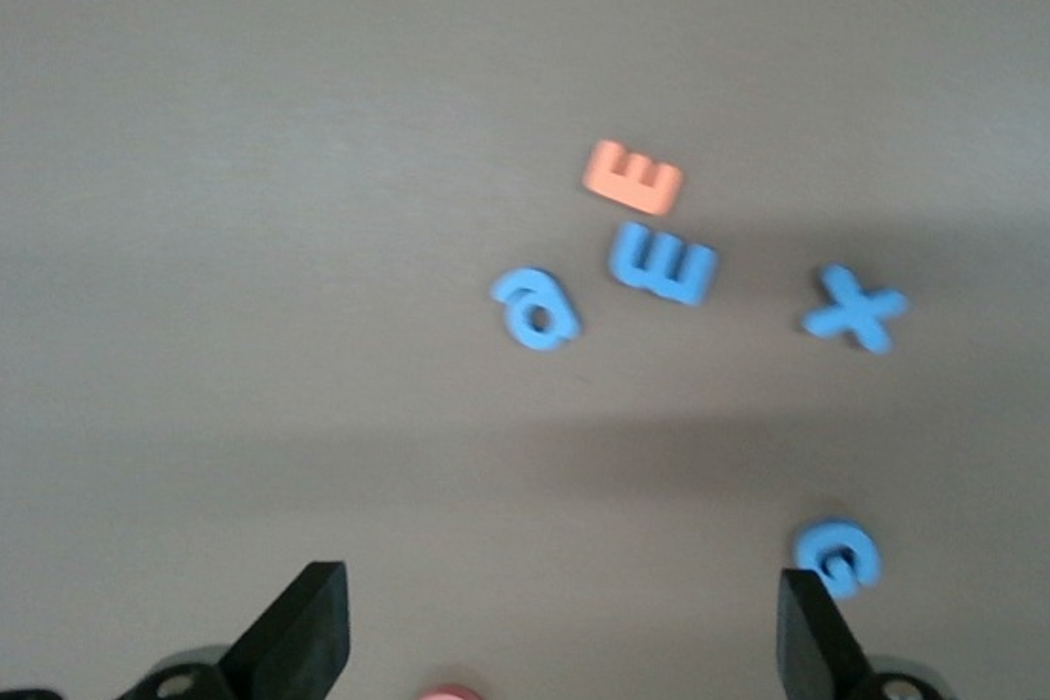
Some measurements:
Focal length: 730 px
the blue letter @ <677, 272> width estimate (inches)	0.9
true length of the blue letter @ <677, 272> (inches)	1.6
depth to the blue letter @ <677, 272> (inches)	11.6
